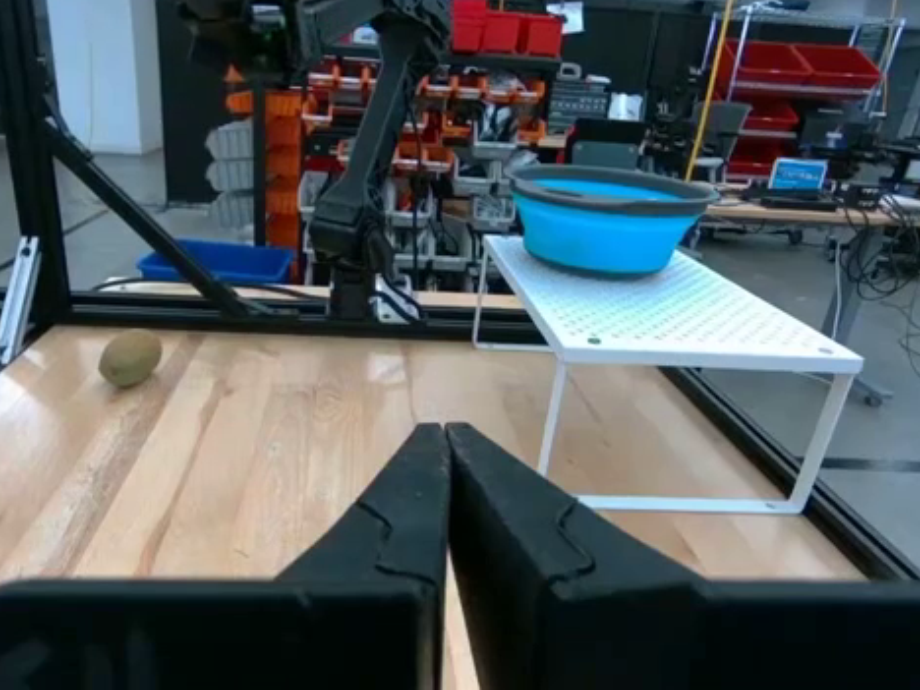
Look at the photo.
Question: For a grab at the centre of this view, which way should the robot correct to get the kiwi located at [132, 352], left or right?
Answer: left

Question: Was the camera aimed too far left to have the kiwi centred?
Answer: no

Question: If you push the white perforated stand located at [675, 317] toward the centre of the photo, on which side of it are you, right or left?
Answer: right

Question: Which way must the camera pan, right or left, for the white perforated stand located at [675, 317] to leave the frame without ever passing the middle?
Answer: left

